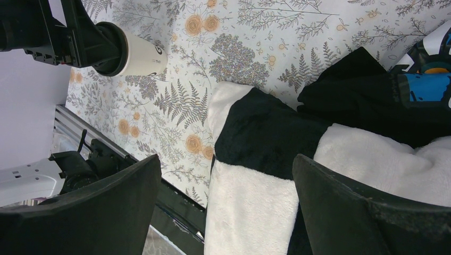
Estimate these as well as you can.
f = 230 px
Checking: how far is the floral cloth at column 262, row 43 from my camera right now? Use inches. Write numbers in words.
sixteen inches
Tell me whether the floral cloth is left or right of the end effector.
right
